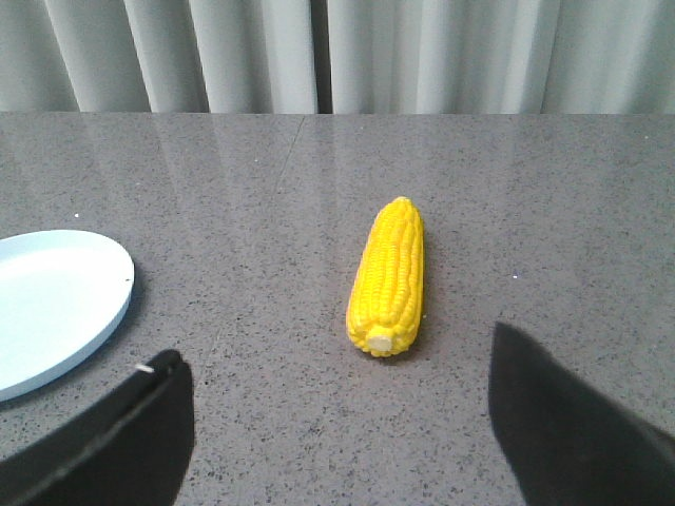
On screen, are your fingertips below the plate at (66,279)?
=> Yes.
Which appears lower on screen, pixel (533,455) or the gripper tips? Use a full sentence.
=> Pixel (533,455) is lower in the picture.
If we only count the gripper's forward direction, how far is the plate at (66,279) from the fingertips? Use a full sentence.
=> The forward offset of the plate from the gripper's fingertips along the gripper's pointing direction is 0.304 m.
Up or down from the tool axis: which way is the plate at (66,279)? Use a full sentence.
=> In the gripper's own frame, pointing straight at the plate at (66,279) requires the gripper to move down.
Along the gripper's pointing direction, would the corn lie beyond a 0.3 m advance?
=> no
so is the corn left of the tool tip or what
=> no
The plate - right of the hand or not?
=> no
